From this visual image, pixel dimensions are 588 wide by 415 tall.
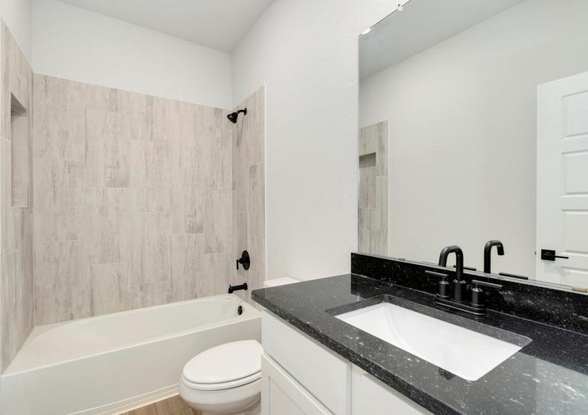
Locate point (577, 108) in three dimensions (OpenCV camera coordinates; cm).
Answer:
(72, -25, 70)

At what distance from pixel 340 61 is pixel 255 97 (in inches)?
39.8

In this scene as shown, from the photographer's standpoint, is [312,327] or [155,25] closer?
[312,327]

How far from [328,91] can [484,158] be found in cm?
86

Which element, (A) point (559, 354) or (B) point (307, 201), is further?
(B) point (307, 201)

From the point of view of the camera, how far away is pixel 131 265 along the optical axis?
2.26m

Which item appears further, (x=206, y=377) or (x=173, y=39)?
(x=173, y=39)

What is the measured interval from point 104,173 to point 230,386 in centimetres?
183

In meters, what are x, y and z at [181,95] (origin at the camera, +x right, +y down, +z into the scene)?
(-1.01, -1.00, 2.48)

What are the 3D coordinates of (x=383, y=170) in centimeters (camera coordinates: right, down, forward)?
(39, -16, 122)

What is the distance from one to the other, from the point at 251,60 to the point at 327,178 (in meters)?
1.45

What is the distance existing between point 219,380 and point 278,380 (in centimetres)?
56

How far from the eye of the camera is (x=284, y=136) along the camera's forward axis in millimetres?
1867

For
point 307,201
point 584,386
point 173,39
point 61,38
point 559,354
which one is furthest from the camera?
point 173,39

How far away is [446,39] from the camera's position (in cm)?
101

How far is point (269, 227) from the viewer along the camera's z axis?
2.08m

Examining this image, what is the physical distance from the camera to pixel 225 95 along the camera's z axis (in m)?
2.71

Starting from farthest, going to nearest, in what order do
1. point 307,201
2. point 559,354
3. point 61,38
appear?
point 61,38
point 307,201
point 559,354

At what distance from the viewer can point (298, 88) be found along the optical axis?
5.64ft

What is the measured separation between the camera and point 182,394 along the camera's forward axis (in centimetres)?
133

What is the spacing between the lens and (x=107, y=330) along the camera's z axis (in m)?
2.10

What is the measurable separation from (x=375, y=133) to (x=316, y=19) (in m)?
0.82

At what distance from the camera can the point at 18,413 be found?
1426 mm
